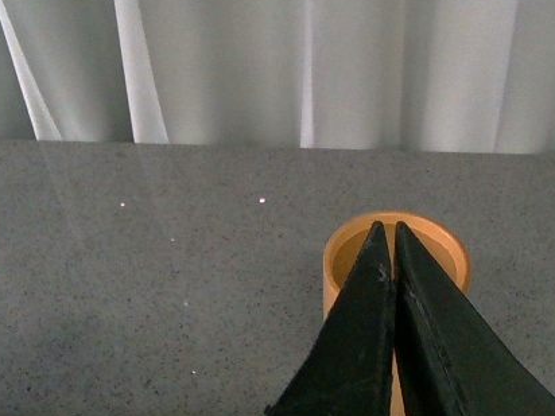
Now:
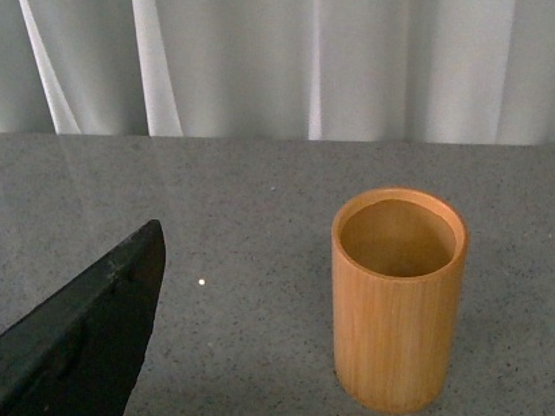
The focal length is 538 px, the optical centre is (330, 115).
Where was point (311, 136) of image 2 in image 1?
[303, 143]
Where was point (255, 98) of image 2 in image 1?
[244, 104]
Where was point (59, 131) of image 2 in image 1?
[40, 137]
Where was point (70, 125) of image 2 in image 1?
[51, 131]
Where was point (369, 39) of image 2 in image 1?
[364, 44]
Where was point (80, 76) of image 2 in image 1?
[60, 80]
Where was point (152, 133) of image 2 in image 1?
[137, 140]
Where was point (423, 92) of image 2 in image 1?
[419, 98]
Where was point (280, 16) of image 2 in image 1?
[271, 19]
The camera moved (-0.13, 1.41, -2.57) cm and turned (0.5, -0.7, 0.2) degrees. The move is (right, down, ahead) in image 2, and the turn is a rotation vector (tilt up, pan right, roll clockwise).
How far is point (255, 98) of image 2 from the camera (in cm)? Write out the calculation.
In image 1: (244, 104)
Lens distortion: small
Without the rotation = (244, 104) rotated by (-0.5, 0.7, -0.2) degrees = (251, 109)
Disparity in y = 109 - 98 = 11 px
Pixels from centre = 109 - 115 = -6 px
Depth = (focal length * move down - pixels from centre * move ahead) / disparity = (538 * 1.41 - (-6) * (-2.57)) / 11 = (758.58 - 15.42) / 11 = 743.16 / 11 = 67.6 cm
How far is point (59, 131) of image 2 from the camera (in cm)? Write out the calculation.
In image 1: (40, 137)
Lens distortion: small
Without the rotation = (40, 137) rotated by (-0.5, 0.7, -0.2) degrees = (48, 143)
Disparity in y = 143 - 131 = 12 px
Pixels from centre = 143 - 115 = 28 px
Depth = (focal length * move down - pixels from centre * move ahead) / disparity = (538 * 1.41 - 28 * (-2.57)) / 12 = (758.58 - (-71.96)) / 12 = 830.54 / 12 = 69.2 cm
